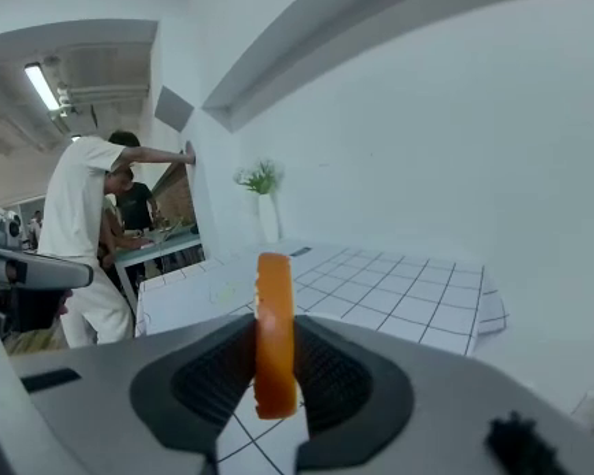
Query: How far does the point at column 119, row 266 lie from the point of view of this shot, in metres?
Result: I'd say 1.040 m.
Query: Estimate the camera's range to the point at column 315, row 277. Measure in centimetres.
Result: It's about 53.7 cm away.
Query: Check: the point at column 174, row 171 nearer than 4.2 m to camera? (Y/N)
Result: Y
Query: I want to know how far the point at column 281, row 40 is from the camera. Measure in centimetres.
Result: 49.9 cm or so.
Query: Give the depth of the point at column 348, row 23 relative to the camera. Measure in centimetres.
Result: The camera is 41.1 cm from the point at column 348, row 23.
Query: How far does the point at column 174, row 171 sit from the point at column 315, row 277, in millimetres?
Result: My estimate is 2451 mm.
